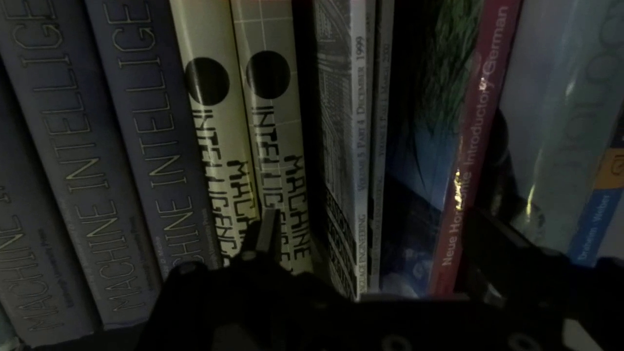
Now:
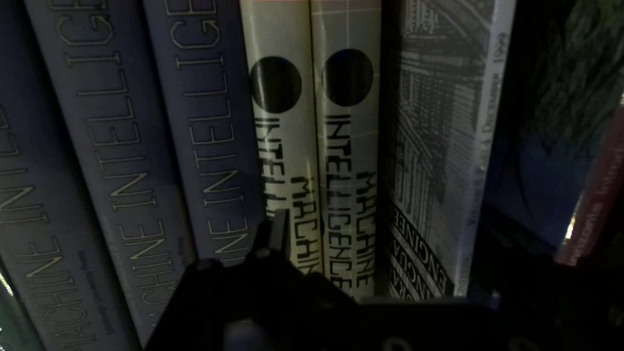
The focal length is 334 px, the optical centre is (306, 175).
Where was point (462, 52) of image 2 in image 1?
[342, 52]
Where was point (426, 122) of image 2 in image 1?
[333, 110]
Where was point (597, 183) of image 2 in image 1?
[463, 156]
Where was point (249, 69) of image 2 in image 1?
[184, 68]
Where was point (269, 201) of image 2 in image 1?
[210, 183]
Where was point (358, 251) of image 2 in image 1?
[292, 227]
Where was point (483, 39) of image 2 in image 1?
[348, 41]
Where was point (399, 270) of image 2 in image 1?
[332, 244]
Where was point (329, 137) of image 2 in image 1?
[258, 126]
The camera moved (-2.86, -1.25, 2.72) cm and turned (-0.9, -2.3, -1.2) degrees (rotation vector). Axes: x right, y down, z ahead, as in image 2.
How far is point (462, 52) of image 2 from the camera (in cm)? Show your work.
In image 1: (342, 52)
Lens distortion: small
Corrected for the turn = (342, 52) rotated by (0.9, 2.3, 1.2) degrees = (359, 46)
Disparity in x = 359 − 462 = -103 px
Pixels from centre = 359 − 306 = 53 px
Depth = (focal length × move right − pixels from centre × move ahead) / disparity = (334 × (-2.86) − 53 × 2.72) / (-103) = (-955.24 − 144.16) / (-103) = -1099.4 / (-103) = 10.7 cm
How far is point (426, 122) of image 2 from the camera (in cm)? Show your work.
In image 1: (333, 110)
Lens distortion: small
Corrected for the turn = (333, 110) rotated by (0.9, 2.3, 1.2) degrees = (348, 105)
Disparity in x = 348 − 426 = -78 px
Pixels from centre = 348 − 306 = 42 px
Depth = (focal length × move right − pixels from centre × move ahead) / disparity = (334 × (-2.86) − 42 × 2.72) / (-78) = (-955.24 − 114.24) / (-78) = -1069.48 / (-78) = 13.7 cm
